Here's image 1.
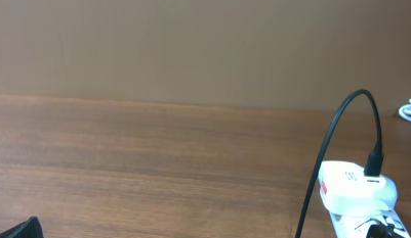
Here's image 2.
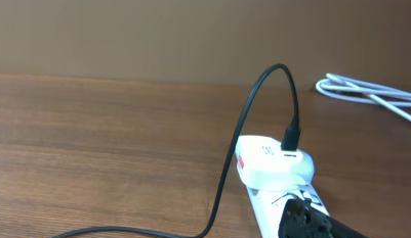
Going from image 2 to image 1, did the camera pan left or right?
left

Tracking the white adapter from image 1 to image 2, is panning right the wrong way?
yes

